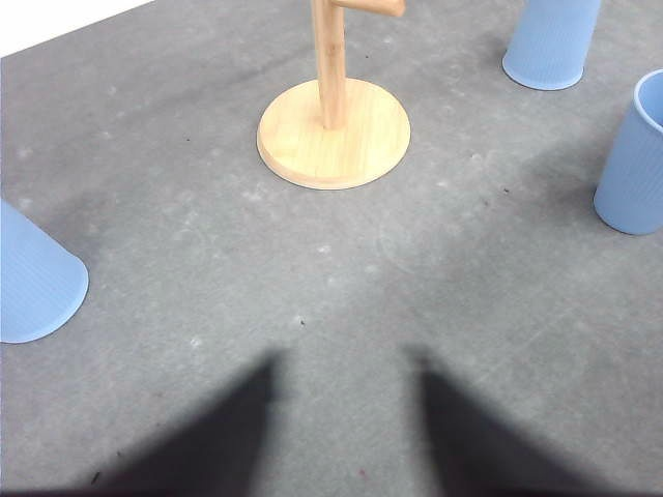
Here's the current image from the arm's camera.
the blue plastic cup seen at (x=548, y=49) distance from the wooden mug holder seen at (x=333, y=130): 22.9 centimeters
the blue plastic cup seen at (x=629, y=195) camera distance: 36.0 centimeters
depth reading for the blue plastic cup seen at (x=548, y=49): 46.8 centimeters
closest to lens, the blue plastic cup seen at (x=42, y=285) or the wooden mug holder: the blue plastic cup
